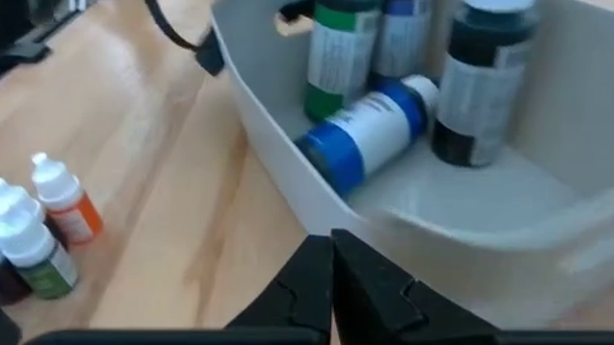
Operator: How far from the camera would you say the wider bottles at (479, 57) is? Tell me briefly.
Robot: Roughly 18.6 cm.
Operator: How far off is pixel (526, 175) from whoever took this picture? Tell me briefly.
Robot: The camera is 21.5 cm from pixel (526, 175).
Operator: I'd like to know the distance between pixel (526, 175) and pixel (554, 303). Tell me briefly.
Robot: That's roughly 8.9 cm.
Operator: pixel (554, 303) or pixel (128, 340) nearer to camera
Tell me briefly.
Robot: Closer: pixel (128, 340)
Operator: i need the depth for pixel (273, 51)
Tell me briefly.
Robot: Around 25.7 cm.
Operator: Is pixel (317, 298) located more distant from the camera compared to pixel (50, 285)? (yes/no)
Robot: no
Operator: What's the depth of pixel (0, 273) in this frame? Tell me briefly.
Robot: I'd say 15.9 cm.
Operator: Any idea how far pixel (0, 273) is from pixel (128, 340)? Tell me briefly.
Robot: Around 16.9 cm.
